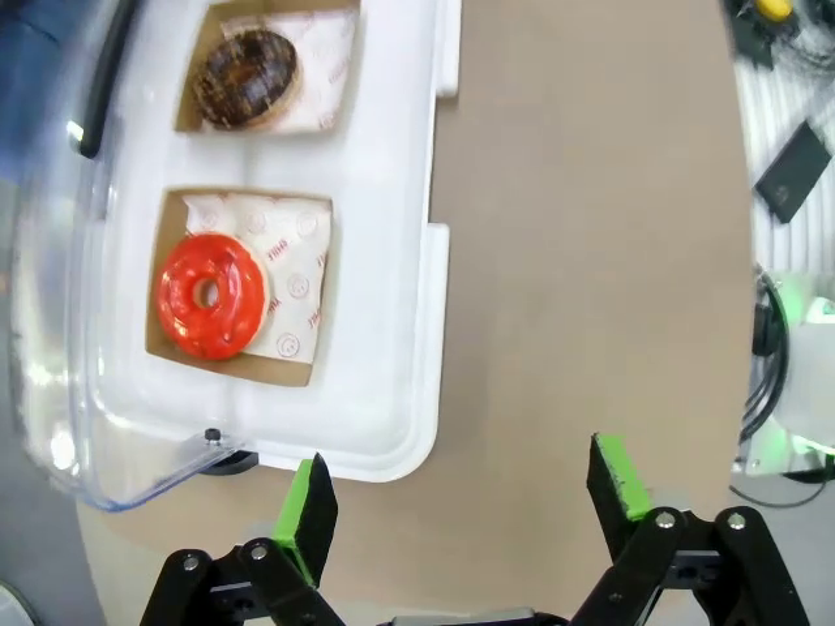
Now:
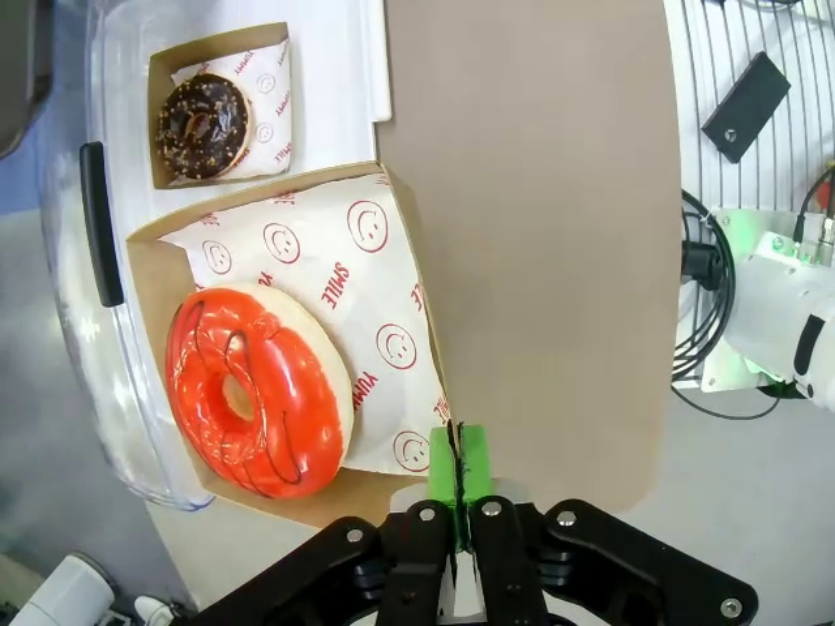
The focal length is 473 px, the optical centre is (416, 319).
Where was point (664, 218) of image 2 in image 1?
[737, 245]
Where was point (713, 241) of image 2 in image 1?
[766, 303]
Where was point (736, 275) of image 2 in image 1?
[789, 343]
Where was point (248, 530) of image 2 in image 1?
hidden
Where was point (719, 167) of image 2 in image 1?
[770, 228]
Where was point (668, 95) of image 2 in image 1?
[738, 119]
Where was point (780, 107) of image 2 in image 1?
[825, 175]
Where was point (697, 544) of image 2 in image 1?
out of view
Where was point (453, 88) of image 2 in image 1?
[524, 79]
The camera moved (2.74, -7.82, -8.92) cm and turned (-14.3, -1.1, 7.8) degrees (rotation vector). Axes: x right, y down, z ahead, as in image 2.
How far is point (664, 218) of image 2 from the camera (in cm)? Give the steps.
In image 1: (737, 245)
Lens distortion: too large to triangulate
Depth ≈ 36.5 cm
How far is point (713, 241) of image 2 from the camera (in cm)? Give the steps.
In image 1: (766, 303)
Lens distortion: too large to triangulate
Depth ≈ 47.9 cm
